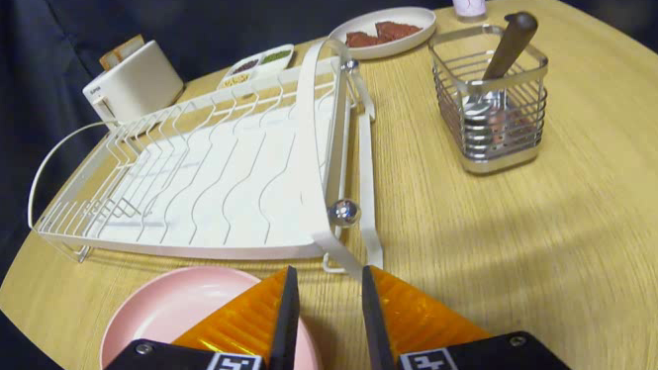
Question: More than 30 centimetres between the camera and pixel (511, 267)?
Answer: no

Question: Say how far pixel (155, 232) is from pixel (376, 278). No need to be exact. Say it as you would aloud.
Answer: twenty-seven centimetres

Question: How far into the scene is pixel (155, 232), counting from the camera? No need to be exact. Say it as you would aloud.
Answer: thirty-one centimetres

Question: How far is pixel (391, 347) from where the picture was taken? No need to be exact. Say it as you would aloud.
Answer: nine centimetres

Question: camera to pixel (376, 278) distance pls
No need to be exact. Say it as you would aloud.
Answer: fourteen centimetres

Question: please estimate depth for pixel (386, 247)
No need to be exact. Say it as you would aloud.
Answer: twenty-two centimetres

